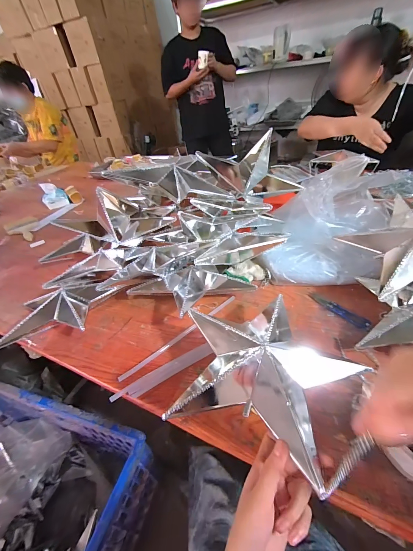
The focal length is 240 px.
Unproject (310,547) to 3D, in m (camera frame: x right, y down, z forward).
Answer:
(0.170, 0.445, 0.399)

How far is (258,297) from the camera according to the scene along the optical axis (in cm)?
52.9

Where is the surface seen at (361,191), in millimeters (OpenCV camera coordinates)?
(389, -211, 611)

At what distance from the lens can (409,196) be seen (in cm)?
87.7

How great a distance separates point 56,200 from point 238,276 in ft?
3.251

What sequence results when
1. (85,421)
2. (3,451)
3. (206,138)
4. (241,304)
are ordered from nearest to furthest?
(241,304), (85,421), (3,451), (206,138)

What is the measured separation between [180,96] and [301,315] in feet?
7.432

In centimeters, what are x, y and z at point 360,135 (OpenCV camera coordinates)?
(61.1, -55.4, 96.5)

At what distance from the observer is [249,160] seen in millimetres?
577

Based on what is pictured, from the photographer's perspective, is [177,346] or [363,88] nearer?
[177,346]

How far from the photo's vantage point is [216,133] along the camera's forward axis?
227.7 cm

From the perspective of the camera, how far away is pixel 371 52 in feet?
3.285

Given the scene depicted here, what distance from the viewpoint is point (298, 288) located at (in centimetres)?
54.5

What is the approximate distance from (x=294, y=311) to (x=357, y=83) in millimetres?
1231

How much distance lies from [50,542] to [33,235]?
1002 millimetres

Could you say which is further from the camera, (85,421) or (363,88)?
(363,88)

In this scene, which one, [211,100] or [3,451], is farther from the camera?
[211,100]

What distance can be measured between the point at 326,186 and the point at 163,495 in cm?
109.9

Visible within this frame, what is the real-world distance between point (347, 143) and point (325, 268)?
1056 mm

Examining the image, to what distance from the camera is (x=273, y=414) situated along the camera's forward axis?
0.899ft

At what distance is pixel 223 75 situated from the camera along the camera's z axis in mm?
1978

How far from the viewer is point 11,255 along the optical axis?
2.667 feet

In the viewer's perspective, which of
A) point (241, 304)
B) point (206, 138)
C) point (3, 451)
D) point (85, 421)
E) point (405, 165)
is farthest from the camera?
point (206, 138)
